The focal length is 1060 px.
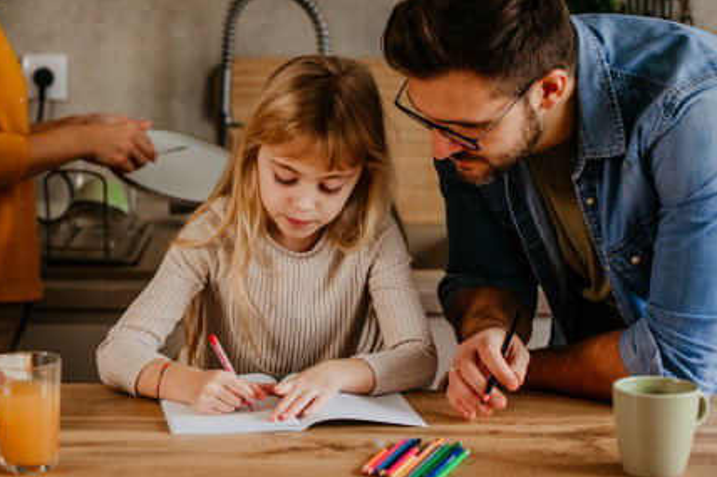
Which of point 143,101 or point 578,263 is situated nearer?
point 578,263

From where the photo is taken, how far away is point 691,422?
103cm

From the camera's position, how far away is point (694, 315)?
1.23 m

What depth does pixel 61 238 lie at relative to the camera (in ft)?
7.26

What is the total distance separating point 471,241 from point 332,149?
25cm

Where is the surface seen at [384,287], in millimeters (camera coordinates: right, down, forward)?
(37, 69, 1522)

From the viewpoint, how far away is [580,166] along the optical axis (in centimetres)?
136

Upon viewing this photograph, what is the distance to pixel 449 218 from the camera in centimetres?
158

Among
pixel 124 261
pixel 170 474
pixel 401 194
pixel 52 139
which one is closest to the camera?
pixel 170 474

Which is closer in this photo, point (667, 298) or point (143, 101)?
point (667, 298)

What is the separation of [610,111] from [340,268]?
1.50 feet

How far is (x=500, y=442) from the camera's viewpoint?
1117 mm

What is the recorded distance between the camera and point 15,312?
5.97ft

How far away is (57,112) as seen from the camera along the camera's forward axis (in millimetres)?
2611

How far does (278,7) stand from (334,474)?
1.77 metres

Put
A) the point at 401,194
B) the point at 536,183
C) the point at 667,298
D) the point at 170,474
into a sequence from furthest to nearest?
the point at 401,194
the point at 536,183
the point at 667,298
the point at 170,474

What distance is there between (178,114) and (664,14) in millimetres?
1221

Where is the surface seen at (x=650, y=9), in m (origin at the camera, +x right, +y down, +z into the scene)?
(0.72, -0.56, 2.62)

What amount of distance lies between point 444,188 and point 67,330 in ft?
2.88

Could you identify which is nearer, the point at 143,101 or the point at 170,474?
the point at 170,474

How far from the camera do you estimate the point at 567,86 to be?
1.33 m

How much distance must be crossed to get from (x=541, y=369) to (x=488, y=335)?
0.09m

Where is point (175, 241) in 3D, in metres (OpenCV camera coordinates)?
(-0.26, 0.00, 1.49)
